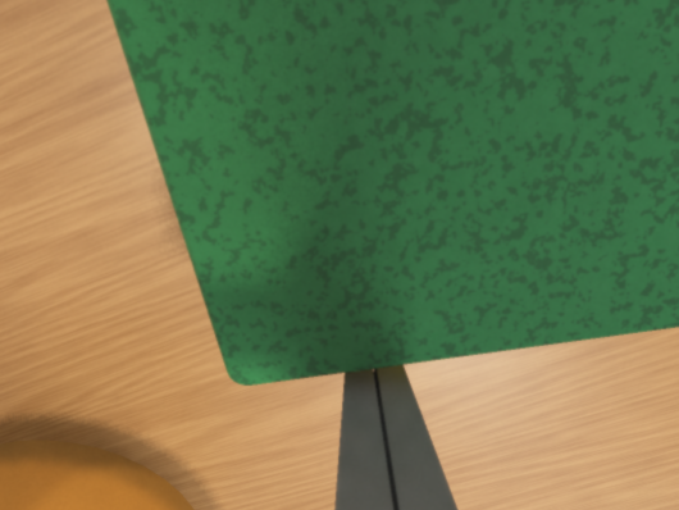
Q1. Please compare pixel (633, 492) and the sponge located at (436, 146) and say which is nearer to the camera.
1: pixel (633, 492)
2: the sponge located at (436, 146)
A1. 2

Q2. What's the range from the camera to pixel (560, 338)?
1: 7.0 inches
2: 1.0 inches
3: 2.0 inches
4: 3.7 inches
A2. 4

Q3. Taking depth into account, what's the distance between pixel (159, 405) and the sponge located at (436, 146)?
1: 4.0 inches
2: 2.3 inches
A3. 1

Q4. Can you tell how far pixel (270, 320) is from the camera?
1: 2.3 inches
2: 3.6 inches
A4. 2

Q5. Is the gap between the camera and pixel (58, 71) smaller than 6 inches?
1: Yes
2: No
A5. 1

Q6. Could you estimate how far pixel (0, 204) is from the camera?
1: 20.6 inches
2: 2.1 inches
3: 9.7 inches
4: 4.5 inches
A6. 4

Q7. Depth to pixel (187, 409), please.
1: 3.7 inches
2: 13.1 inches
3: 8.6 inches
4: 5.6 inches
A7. 4

